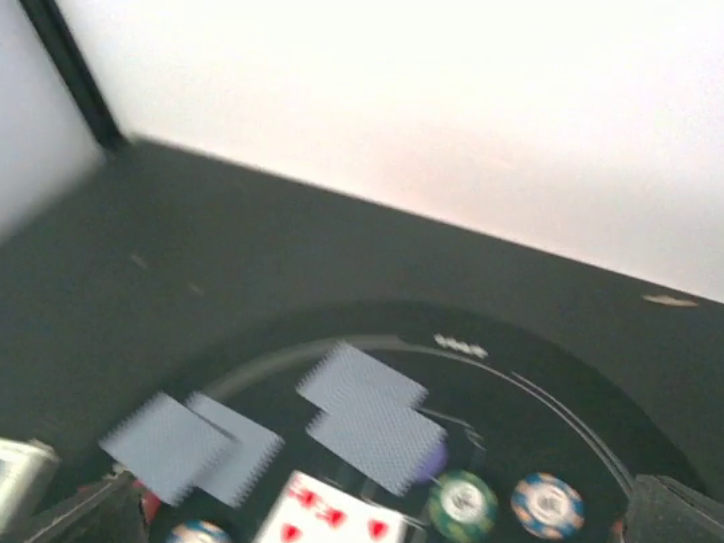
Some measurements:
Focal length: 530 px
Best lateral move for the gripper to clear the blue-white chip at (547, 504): left.
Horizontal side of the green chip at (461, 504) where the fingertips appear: left
